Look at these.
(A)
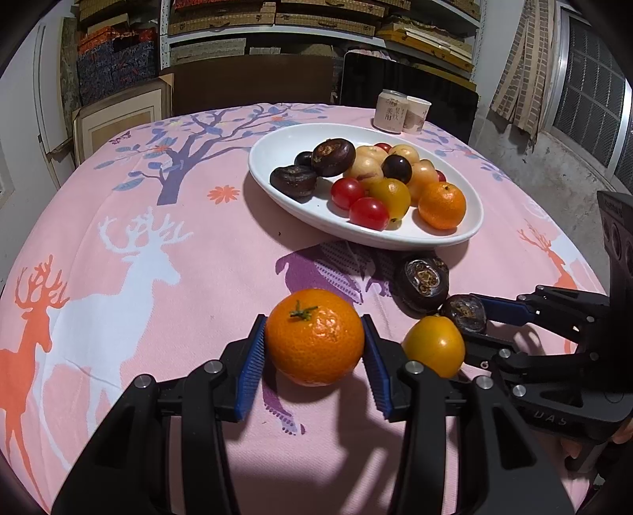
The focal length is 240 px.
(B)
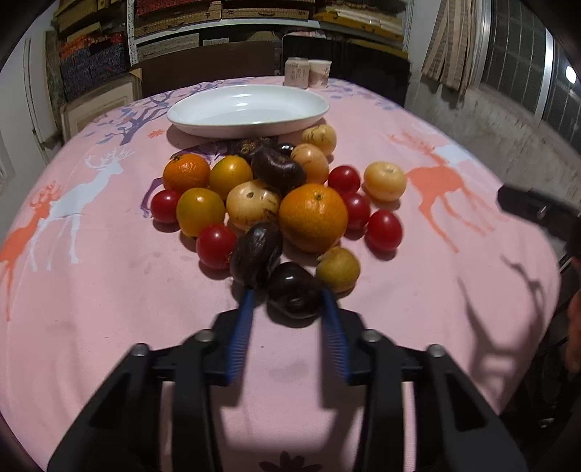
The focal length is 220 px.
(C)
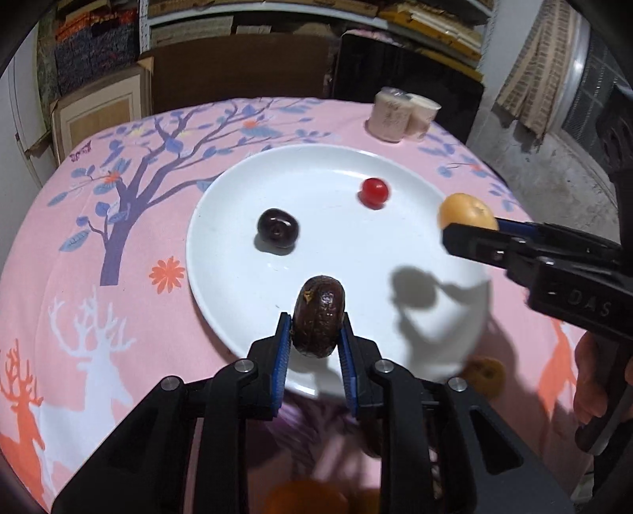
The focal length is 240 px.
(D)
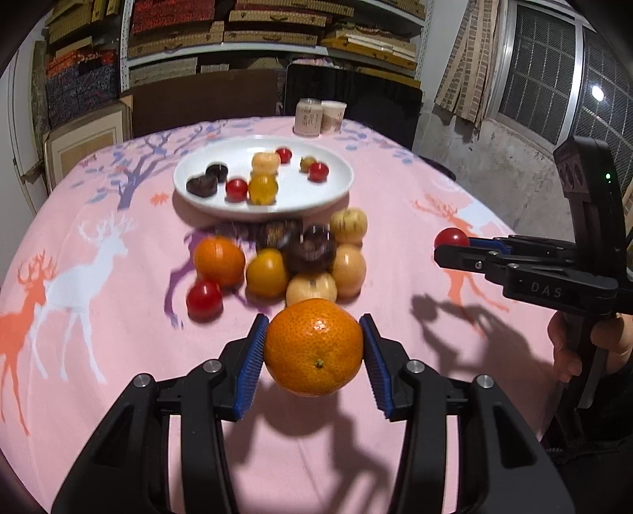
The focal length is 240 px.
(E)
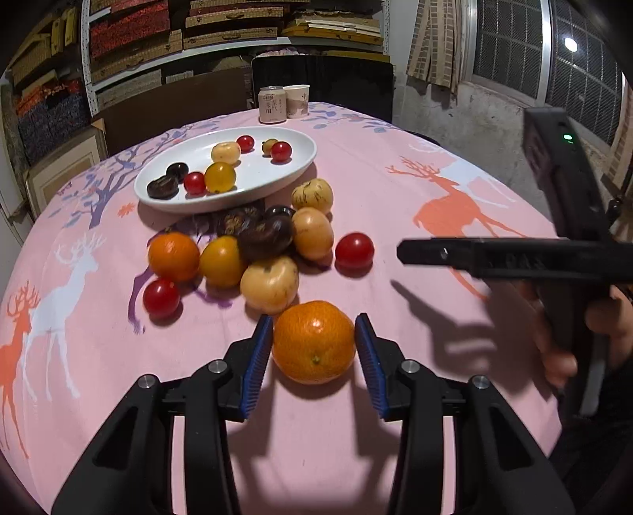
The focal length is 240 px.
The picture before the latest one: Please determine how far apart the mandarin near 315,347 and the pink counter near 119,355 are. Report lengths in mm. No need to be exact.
approx 167 millimetres
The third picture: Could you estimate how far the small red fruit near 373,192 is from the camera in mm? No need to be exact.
231 millimetres or so.
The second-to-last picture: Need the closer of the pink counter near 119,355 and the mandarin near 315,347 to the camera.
The mandarin is nearer the lens.
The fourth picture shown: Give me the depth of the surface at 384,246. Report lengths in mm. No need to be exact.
Roughly 277 millimetres from the viewpoint.
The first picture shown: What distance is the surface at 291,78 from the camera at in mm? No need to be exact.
I'd estimate 986 millimetres.
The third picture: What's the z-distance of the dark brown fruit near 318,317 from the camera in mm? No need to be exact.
102 millimetres from the camera.
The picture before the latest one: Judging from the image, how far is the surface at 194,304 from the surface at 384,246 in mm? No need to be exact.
I get 211 millimetres.
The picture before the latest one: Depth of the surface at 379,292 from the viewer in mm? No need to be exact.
The surface at 379,292 sits about 226 millimetres away.
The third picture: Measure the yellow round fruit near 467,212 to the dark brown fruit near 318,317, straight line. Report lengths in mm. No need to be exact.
They're about 104 millimetres apart.
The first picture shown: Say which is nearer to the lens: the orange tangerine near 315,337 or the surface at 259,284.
The orange tangerine near 315,337, I think.
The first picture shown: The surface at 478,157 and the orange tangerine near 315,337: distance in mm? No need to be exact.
Estimated: 560 millimetres.
